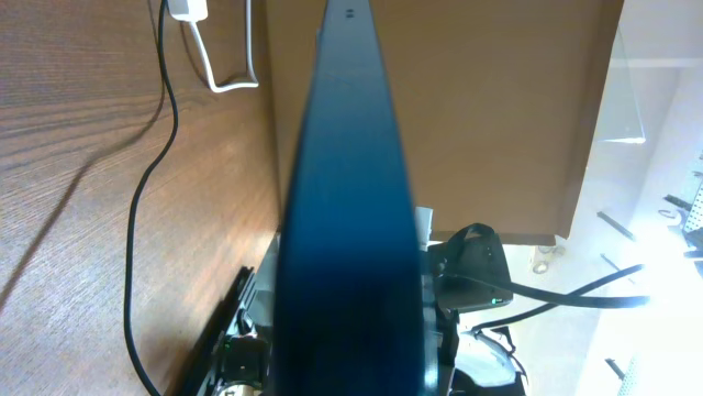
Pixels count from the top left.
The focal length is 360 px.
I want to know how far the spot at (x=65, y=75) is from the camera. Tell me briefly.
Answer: From the viewpoint of this photo, the spot at (x=65, y=75) is 10.6 inches away.
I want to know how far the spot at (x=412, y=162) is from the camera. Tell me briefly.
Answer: From the viewpoint of this photo, the spot at (x=412, y=162) is 35.8 inches away.
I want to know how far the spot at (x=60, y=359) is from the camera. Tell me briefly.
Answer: From the viewpoint of this photo, the spot at (x=60, y=359) is 10.5 inches away.
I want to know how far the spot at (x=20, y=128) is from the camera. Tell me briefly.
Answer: From the viewpoint of this photo, the spot at (x=20, y=128) is 9.3 inches away.
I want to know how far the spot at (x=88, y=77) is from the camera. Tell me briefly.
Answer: From the viewpoint of this photo, the spot at (x=88, y=77) is 11.5 inches away.
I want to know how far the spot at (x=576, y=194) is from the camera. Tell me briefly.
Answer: From the viewpoint of this photo, the spot at (x=576, y=194) is 36.4 inches away.
